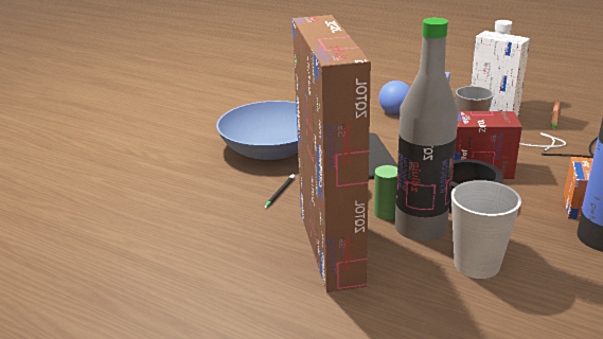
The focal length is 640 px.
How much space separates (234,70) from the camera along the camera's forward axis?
5.073ft

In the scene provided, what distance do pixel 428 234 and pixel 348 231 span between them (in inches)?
6.95

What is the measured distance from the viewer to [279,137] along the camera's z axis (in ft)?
3.941

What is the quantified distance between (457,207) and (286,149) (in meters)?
0.374

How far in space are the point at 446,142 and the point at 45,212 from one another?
0.625 m

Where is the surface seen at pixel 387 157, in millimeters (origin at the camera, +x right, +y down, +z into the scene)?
(149, -21, 1105)

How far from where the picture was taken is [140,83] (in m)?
1.493

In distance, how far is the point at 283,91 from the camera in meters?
1.415

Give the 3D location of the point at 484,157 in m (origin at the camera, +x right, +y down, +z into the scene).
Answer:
(0.295, -0.020, 1.024)

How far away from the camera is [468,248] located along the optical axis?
2.611 ft

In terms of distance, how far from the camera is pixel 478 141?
101.2cm

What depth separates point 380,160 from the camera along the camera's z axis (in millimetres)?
1096

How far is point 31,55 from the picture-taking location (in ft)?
5.590

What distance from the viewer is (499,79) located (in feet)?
3.849

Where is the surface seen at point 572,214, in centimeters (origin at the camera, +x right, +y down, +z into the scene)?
(39.7, 6.6, 92.6)
